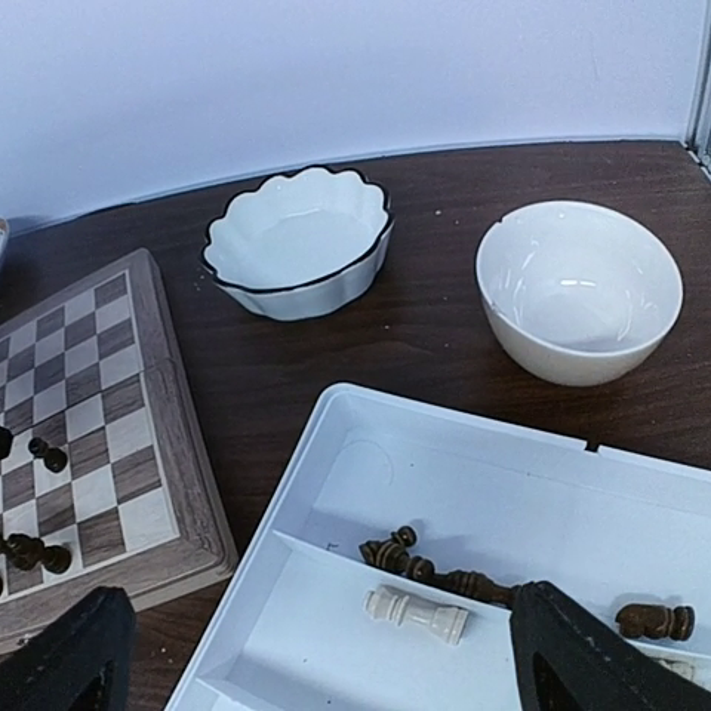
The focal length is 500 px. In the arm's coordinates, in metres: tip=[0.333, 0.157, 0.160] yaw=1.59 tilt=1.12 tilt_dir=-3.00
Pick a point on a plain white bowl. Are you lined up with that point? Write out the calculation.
Plain white bowl: pixel (578, 289)
Going straight down, the gripper lands at: (400, 662)
Error right in the image ≈ 0.137 m
Error up in the image ≈ 0.192 m
Image right, in the arm's axes = (cos(yaw), sin(yaw)) = (cos(1.59), sin(1.59)) = (-0.019, 1.000)
Image up, in the arm's axes = (-sin(yaw), cos(yaw)) = (-1.000, -0.019)
Move = error right × image right + error up × image up = 0.137 × (-0.019, 1.000) + 0.192 × (-1.000, -0.019) = (-0.195, 0.133) m
New position = tip + move = (0.333, 0.157) + (-0.195, 0.133) = (0.138, 0.290) m
Length of the move = √((-0.195)² + 0.133²) = 0.236 m
Lined up (within 0.02 m)? 0.236 ≥ 0.02, so no
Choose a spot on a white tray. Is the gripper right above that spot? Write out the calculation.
White tray: pixel (323, 430)
Going straight down, the gripper lands at: (400, 662)
Error right in the image ≈ -0.026 m
Error up in the image ≈ 0.115 m
Image right, in the arm's axes = (cos(yaw), sin(yaw)) = (cos(1.59), sin(1.59)) = (-0.019, 1.000)
Image up, in the arm's axes = (-sin(yaw), cos(yaw)) = (-1.000, -0.019)
Move = error right × image right + error up × image up = -0.026 × (-0.019, 1.000) + 0.115 × (-1.000, -0.019) = (-0.115, -0.028) m
New position = tip + move = (0.333, 0.157) + (-0.115, -0.028) = (0.218, 0.129) m
Length of the move = √((-0.115)² + (-0.028)²) = 0.118 m
Lined up (within 0.02 m)? 0.118 ≥ 0.02, so no
